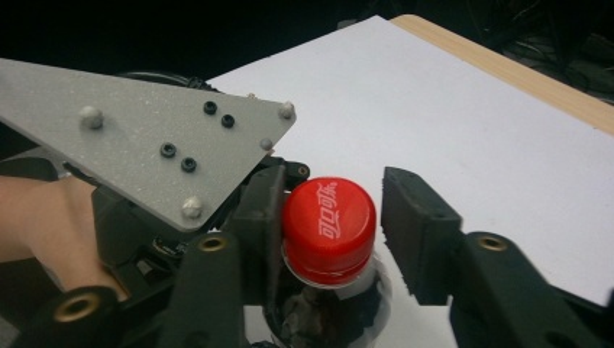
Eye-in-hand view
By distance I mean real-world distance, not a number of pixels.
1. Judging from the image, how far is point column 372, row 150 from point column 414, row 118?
84 millimeters.
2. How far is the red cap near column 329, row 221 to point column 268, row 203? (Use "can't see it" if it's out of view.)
22 millimeters.
